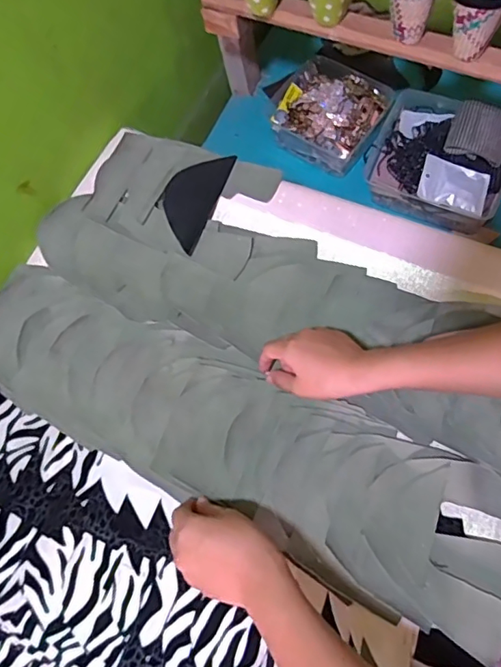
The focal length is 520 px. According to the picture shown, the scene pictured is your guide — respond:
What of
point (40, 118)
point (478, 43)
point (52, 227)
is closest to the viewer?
point (478, 43)

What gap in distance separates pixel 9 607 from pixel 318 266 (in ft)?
1.460

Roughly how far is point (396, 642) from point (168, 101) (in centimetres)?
75.0

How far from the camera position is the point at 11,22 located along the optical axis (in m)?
0.517

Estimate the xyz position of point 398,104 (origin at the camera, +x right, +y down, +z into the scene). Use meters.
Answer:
(0.239, -0.367, 0.764)

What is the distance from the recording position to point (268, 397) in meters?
0.557

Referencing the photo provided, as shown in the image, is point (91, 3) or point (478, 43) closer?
point (478, 43)

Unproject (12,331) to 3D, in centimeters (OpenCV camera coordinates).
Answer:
(-25.6, -0.9, 62.8)

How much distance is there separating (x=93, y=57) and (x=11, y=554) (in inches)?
21.45

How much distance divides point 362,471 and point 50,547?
1.004 feet

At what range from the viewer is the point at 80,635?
20.60 inches

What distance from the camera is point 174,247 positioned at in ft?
2.090

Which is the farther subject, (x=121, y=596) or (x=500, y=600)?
(x=121, y=596)

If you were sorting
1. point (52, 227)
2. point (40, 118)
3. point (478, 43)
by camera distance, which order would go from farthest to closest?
point (52, 227) > point (40, 118) > point (478, 43)

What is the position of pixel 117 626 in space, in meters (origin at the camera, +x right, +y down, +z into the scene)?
(-0.111, 0.257, 0.523)

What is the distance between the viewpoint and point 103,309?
2.050ft

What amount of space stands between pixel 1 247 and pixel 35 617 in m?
0.376

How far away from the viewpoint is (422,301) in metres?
0.577

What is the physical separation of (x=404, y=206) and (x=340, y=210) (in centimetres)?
16.7

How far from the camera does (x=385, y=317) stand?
57.6cm

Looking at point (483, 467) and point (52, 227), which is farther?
point (52, 227)

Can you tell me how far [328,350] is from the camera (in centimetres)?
49.7

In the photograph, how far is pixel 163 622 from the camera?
51.9 cm
